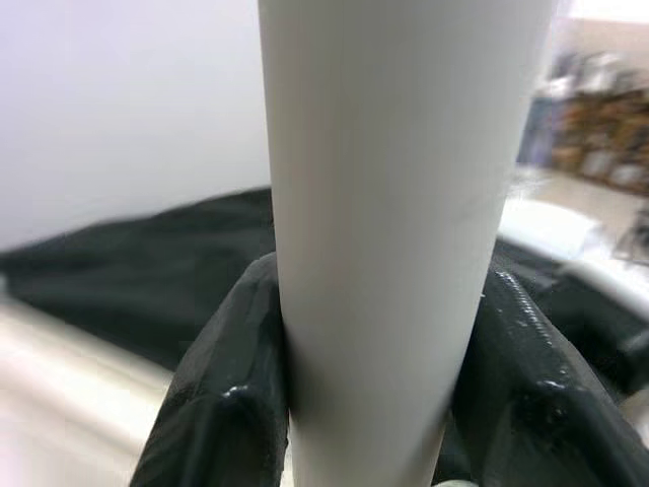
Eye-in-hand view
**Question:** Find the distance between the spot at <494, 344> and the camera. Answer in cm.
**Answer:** 6.1

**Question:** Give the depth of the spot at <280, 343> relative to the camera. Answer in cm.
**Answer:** 6.7

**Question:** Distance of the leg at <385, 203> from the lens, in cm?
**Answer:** 5.2

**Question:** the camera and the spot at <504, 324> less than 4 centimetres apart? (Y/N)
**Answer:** N

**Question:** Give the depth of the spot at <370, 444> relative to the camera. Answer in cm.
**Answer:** 6.9

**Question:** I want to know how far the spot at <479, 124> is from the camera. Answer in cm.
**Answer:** 5.1

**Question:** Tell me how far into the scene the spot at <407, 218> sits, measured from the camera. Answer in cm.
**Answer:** 5.3

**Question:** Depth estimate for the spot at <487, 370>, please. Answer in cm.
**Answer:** 6.2

